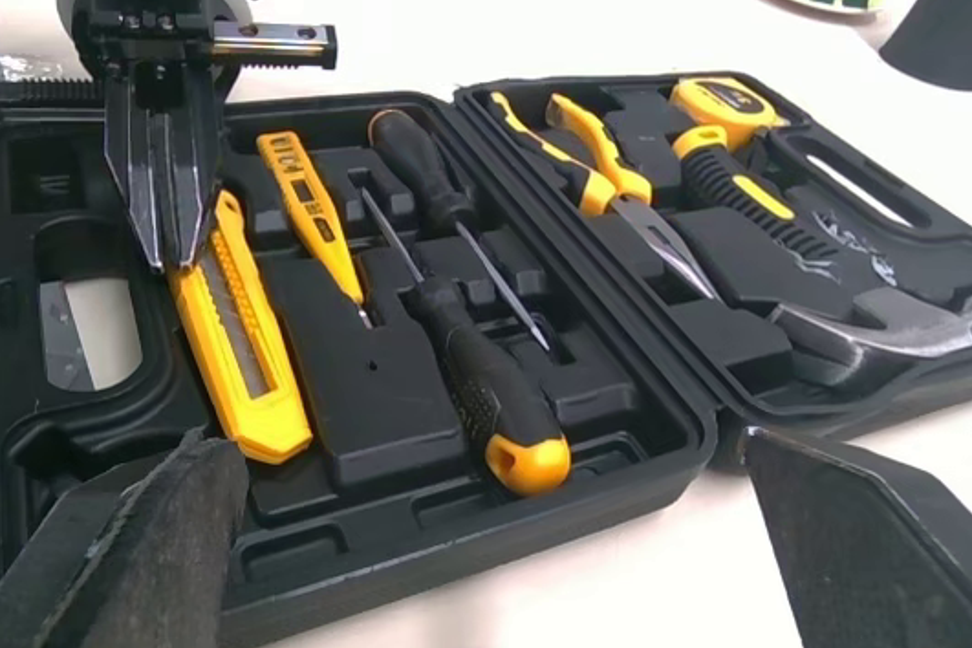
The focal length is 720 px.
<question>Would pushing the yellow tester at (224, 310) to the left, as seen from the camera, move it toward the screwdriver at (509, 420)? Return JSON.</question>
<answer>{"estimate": "no"}</answer>
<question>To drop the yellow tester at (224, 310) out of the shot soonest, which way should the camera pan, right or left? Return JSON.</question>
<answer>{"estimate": "right"}</answer>
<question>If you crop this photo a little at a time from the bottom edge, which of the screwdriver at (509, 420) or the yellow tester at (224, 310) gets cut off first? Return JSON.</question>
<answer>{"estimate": "the screwdriver"}</answer>
